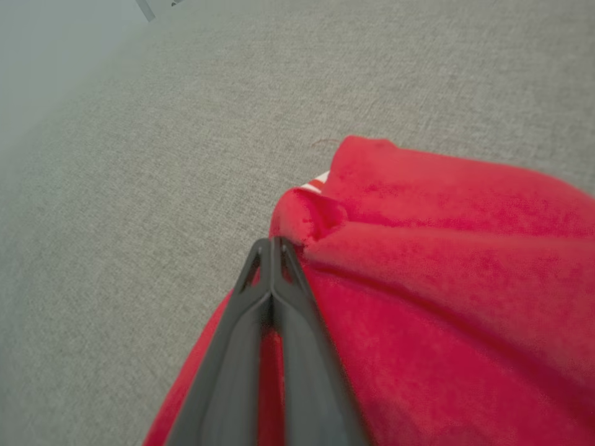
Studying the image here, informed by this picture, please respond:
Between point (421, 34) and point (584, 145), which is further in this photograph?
point (421, 34)

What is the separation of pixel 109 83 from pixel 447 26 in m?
0.301

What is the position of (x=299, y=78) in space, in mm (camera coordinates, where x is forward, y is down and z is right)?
(180, -85, 1)

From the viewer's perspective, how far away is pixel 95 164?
0.675 feet

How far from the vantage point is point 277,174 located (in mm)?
144

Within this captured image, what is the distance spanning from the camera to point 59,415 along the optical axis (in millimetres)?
123

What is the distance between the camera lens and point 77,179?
20.4 centimetres

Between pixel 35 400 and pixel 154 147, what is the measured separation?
0.500ft

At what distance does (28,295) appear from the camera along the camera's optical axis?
16.6 centimetres

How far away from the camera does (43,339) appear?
146 mm

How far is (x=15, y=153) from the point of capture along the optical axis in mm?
282

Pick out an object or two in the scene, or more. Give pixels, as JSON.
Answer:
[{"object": "red garment", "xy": [452, 247]}]

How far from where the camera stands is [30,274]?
0.173m

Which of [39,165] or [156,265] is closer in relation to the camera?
[156,265]

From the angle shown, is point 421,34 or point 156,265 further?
point 421,34

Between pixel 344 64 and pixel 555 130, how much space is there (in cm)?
10.4

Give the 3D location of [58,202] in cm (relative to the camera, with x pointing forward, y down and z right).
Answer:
(19.9, -1.5, -17.0)

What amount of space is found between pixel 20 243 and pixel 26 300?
56mm
